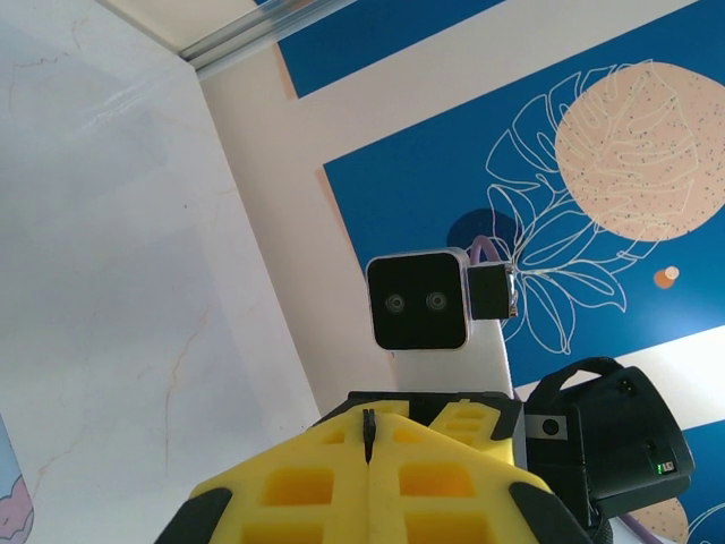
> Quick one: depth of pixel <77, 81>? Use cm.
42.4 centimetres
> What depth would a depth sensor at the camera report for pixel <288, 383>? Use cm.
60.8 centimetres
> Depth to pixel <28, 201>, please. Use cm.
32.6 centimetres
